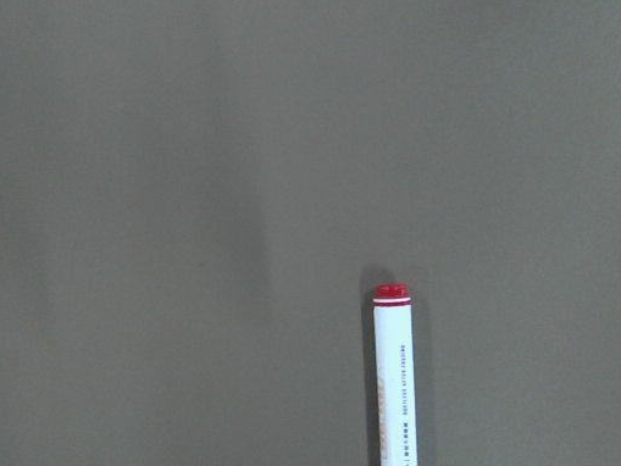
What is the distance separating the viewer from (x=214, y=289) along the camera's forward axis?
0.238 meters

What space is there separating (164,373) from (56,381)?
0.045m

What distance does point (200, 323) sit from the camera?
23.7cm

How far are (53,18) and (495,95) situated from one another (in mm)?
188

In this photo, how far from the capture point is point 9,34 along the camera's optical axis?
23.2 cm

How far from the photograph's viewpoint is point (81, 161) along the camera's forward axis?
23.4 centimetres

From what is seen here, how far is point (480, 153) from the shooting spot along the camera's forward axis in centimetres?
24.6

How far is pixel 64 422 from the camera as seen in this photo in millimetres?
230

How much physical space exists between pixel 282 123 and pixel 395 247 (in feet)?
0.233

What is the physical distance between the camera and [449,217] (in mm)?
245

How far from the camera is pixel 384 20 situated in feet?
0.797

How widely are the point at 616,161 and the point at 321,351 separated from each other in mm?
149

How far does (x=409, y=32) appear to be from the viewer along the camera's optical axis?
24.4 centimetres

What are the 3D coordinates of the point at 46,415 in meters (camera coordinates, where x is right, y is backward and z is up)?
(-0.110, -0.229, -0.076)

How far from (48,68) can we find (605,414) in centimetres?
27.7

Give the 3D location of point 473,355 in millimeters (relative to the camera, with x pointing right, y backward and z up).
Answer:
(70, -244, -52)

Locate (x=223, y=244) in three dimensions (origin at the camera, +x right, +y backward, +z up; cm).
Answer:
(-3.7, -23.8, -0.5)

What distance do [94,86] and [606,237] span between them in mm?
225
